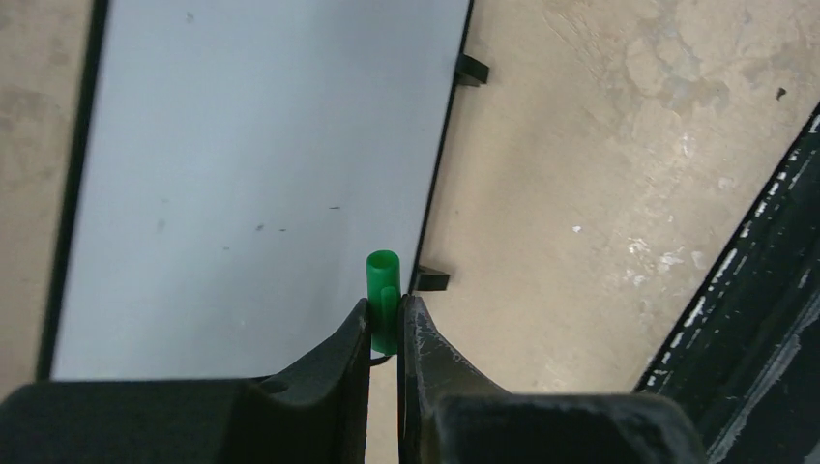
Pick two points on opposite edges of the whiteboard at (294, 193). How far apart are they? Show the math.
Real size ≈ 19.6 cm
Opposite edges: (85, 161), (423, 214)
Size in the image = √((423 - 85)² + (214 - 161)²) = 342 px
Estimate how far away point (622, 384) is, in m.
0.31
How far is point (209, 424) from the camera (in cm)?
3.2
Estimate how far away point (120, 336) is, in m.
0.18
